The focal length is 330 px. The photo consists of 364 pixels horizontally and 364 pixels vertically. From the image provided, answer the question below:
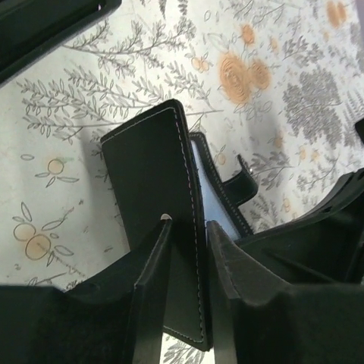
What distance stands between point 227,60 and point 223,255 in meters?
0.22

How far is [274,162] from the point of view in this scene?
0.31 meters

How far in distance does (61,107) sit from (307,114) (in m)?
0.28

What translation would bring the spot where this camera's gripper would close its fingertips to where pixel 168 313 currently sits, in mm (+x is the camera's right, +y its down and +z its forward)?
(-10, 42, 4)

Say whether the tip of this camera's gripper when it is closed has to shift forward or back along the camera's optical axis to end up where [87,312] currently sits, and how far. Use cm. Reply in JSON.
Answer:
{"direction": "back", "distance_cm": 10.6}

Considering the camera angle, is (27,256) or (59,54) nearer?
(27,256)

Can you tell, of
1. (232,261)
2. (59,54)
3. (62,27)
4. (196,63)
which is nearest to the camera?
(232,261)

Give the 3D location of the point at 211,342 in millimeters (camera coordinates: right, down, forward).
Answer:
(13, 69, 138)

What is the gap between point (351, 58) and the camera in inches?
19.07

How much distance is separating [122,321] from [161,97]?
0.19 meters

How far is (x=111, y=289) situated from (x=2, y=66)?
0.11 m

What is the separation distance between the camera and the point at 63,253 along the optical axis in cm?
17.2

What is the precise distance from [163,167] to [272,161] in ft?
0.63

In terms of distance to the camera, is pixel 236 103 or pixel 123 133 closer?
pixel 123 133

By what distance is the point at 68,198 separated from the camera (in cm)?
17.7

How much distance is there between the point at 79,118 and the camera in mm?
186

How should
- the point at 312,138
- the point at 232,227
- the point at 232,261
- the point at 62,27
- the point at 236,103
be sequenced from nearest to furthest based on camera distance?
the point at 232,261, the point at 62,27, the point at 232,227, the point at 236,103, the point at 312,138

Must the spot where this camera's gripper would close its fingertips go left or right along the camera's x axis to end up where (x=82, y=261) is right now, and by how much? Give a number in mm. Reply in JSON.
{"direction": "left", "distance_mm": 57}

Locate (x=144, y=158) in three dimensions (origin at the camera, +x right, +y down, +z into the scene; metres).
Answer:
(-0.017, -0.011, 0.155)

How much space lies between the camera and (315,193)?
359mm

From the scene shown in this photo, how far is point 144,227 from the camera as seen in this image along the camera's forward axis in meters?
0.17

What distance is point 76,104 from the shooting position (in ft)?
0.61

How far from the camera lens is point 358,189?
19.2 centimetres

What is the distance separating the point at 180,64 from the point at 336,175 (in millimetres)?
264

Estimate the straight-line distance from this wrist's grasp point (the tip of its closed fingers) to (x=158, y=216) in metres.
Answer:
0.02

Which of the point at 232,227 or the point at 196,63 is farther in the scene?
the point at 196,63

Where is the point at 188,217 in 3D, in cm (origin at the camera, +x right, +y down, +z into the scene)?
(0.3, 1.5, 13.5)
